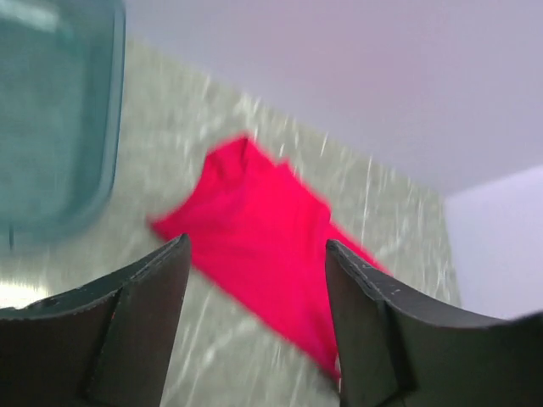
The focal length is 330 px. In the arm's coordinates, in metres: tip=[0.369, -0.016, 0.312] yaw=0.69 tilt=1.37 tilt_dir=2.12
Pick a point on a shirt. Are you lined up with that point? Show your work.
Shirt: at (255, 220)
Where the gripper would land if lowered straight down: (106, 312)
Offset right in the picture ≈ 0.186 m
Offset up in the picture ≈ 0.158 m
Picture right, in the arm's axes = (cos(yaw), sin(yaw)) = (cos(0.69), sin(0.69)) = (0.771, 0.637)
Picture up, in the arm's axes = (-sin(yaw), cos(yaw)) = (-0.637, 0.771)
Move = offset right × picture right + offset up × picture up = 0.186 × (0.771, 0.637) + 0.158 × (-0.637, 0.771) = (0.043, 0.240) m
Target = tip + move = (0.369, -0.016) + (0.043, 0.240) = (0.412, 0.224) m
Distance to move = √(0.043² + 0.240²) = 0.244 m
Lined up (within 0.02 m)? 0.244 ≥ 0.02, so no
